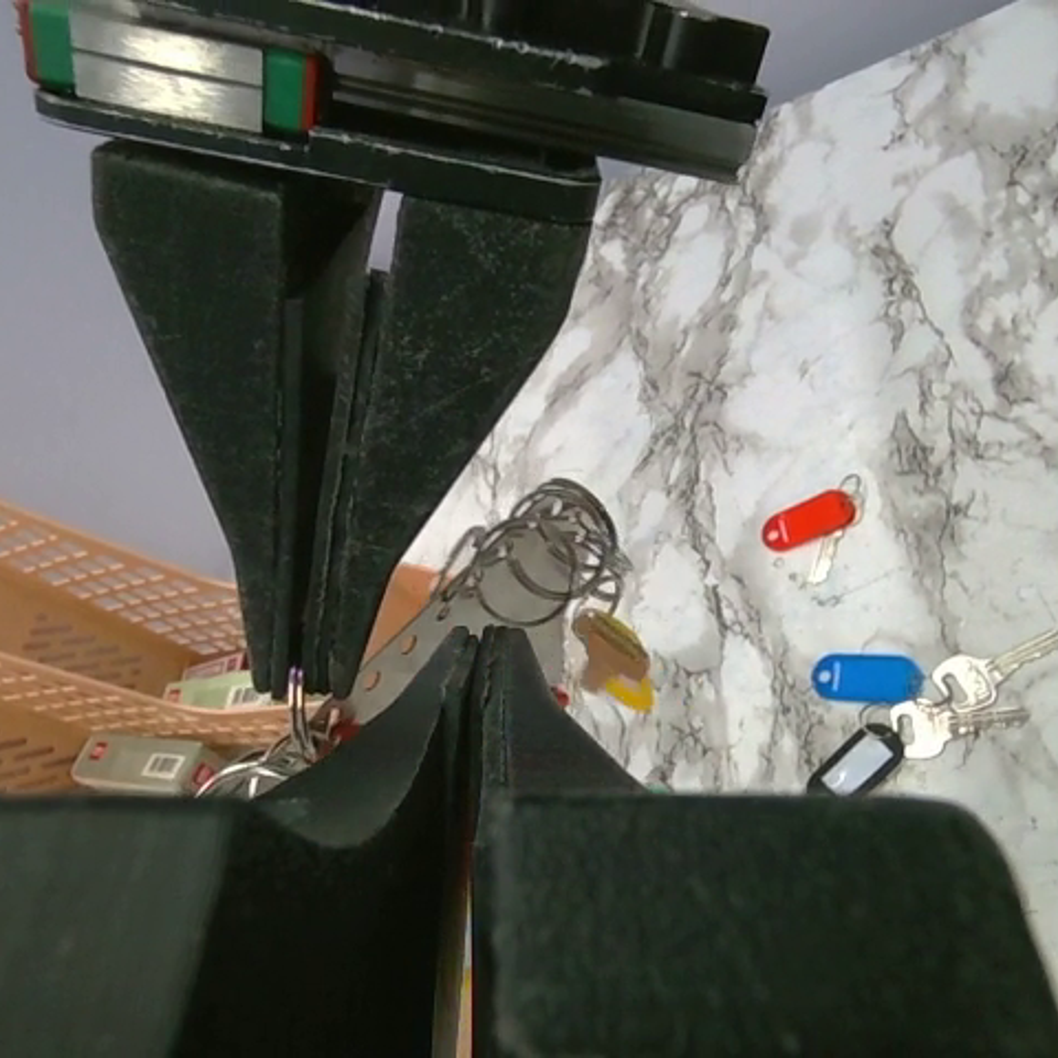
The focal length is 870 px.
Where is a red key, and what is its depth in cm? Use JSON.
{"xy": [829, 512], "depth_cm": 43.4}
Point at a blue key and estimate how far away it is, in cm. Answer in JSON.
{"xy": [843, 677], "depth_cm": 38.9}
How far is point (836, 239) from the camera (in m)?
0.526
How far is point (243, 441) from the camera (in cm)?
11.0
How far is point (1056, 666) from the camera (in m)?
0.350
